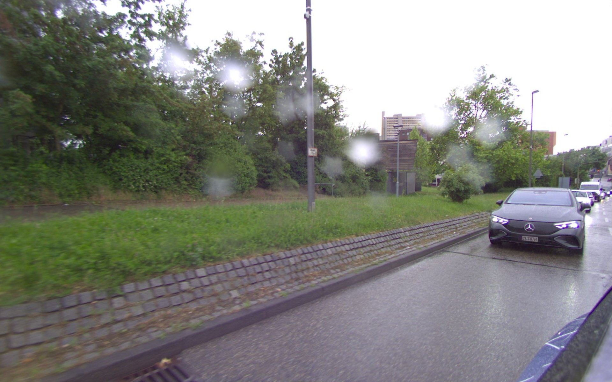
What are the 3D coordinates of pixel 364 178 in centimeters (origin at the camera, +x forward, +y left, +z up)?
(2665, -525, 70)

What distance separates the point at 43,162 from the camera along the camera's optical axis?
9517 mm

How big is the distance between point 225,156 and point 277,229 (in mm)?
9314

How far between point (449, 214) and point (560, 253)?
366 cm

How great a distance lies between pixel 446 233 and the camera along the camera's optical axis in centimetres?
897

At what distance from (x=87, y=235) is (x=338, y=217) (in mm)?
4609

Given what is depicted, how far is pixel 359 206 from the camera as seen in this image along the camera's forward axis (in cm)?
932

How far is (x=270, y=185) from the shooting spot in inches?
666

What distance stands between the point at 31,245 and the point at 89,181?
273 inches

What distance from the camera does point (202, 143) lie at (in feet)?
41.7

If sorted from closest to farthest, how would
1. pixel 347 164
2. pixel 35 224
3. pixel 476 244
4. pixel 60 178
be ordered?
pixel 35 224
pixel 476 244
pixel 60 178
pixel 347 164

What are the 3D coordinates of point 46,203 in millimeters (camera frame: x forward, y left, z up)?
(8291, 6684, -408)

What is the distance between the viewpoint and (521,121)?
115 feet

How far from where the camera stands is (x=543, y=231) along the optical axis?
283 inches

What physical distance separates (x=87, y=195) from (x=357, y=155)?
23340 mm

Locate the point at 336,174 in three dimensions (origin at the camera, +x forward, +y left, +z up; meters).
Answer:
(23.44, -2.57, 0.88)

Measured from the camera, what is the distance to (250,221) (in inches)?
221

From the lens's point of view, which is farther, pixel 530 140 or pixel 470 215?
pixel 530 140

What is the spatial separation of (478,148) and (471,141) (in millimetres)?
4320

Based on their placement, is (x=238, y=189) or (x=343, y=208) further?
(x=238, y=189)

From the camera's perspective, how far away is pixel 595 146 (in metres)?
65.5

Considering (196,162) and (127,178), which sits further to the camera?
(196,162)

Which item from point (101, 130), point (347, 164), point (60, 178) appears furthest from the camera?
point (347, 164)
